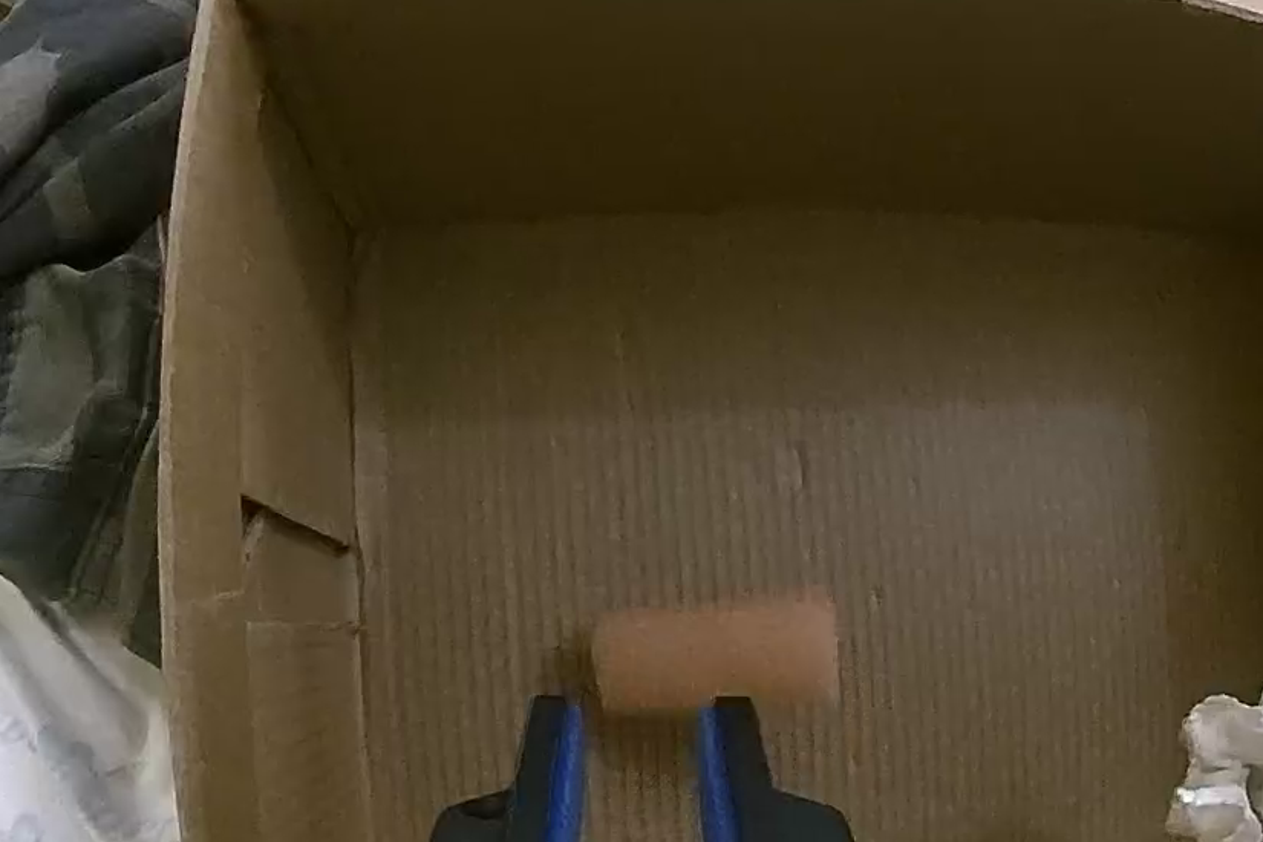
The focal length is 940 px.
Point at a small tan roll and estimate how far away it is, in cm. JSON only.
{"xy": [772, 652], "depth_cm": 19.2}
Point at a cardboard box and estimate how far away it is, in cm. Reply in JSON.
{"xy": [1061, 293], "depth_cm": 23.5}
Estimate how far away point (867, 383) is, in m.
0.226
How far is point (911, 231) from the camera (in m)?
0.234
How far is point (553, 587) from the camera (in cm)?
21.1
